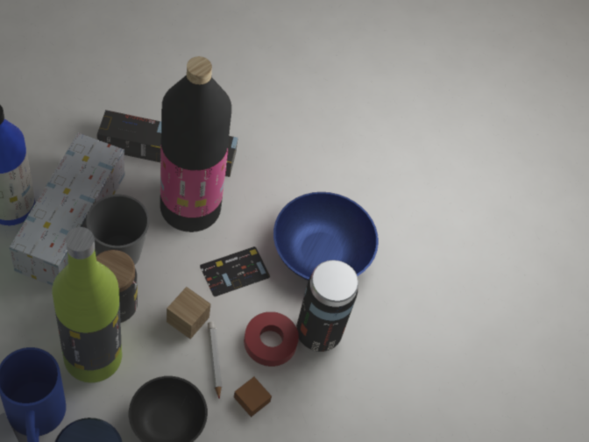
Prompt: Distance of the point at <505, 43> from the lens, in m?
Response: Approx. 1.74 m

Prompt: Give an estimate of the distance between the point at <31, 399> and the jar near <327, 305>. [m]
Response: Approx. 0.39 m

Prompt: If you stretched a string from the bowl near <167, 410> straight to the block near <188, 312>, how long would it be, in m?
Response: Approx. 0.13 m

